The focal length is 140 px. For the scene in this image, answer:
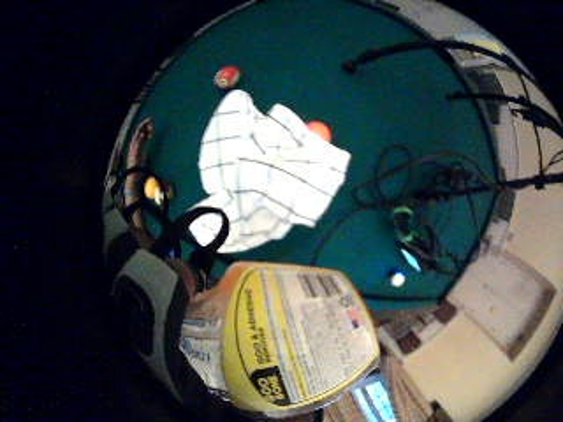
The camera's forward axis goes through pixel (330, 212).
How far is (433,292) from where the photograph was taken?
1.938 ft

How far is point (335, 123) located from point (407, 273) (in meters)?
0.539

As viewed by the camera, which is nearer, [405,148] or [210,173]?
[210,173]

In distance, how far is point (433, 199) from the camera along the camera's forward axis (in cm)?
31.6

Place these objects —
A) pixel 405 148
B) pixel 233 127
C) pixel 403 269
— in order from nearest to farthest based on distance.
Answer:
1. pixel 233 127
2. pixel 405 148
3. pixel 403 269

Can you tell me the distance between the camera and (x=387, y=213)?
363 millimetres

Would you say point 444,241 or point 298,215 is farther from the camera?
point 444,241

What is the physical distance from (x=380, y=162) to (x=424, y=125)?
21.6 cm

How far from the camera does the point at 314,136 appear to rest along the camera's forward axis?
0.224 m

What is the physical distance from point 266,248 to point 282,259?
48mm

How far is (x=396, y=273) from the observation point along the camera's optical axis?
1.380 feet

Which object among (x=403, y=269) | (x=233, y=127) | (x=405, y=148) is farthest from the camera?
(x=403, y=269)

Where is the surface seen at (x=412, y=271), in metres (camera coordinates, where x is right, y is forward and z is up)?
(0.317, 0.467, -0.227)

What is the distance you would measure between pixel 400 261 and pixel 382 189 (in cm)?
26.0

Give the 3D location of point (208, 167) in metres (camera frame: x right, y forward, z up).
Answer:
(-0.266, 0.229, 0.098)

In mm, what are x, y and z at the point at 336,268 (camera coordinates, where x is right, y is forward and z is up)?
(18, 378, -153)

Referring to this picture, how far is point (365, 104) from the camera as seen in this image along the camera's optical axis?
272 mm

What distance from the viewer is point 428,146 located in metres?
0.336

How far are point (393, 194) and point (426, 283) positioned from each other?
0.520 meters

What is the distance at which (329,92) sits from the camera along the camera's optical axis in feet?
0.820

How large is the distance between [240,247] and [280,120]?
0.284m

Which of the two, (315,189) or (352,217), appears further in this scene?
(352,217)

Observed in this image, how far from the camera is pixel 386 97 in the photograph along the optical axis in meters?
0.274
